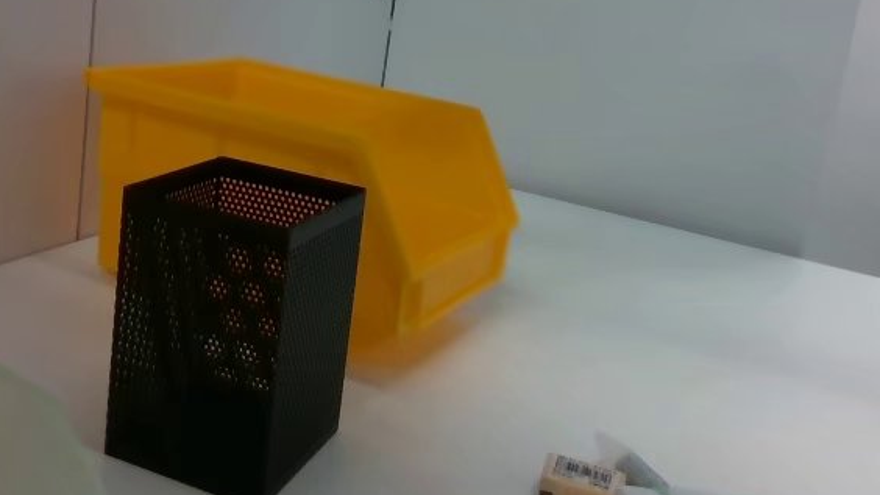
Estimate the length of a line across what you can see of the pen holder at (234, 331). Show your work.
Physical size ≈ 9.6 cm
Edges: (114, 317), (348, 343)
Apparent size = √((348 - 114)² + (343 - 317)²) = 235 px
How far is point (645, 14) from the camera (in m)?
0.841
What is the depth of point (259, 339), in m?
0.340
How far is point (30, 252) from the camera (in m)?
0.576
